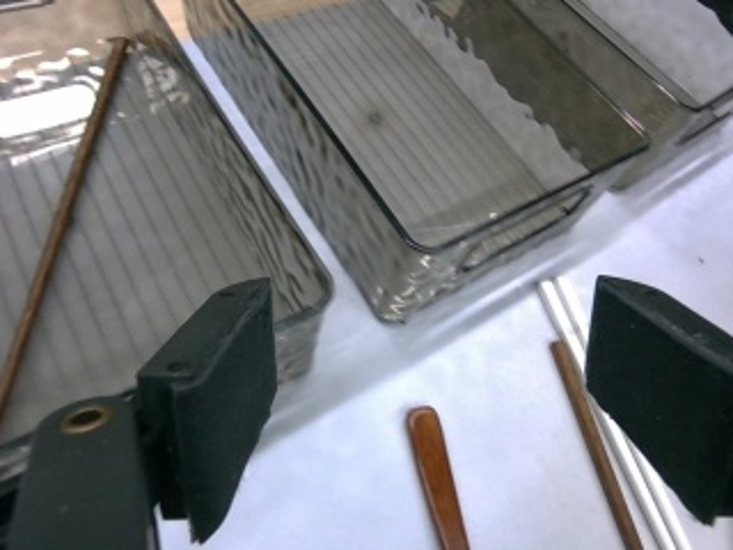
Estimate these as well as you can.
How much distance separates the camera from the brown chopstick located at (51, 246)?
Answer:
About 25.1 cm
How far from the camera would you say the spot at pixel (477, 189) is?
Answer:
About 31.2 cm
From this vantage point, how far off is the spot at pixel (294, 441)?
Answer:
About 22.6 cm
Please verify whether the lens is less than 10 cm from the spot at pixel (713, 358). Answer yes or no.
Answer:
Yes
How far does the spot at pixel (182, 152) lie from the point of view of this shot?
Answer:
About 29.1 cm
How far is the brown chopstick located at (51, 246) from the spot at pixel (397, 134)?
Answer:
About 20.4 cm
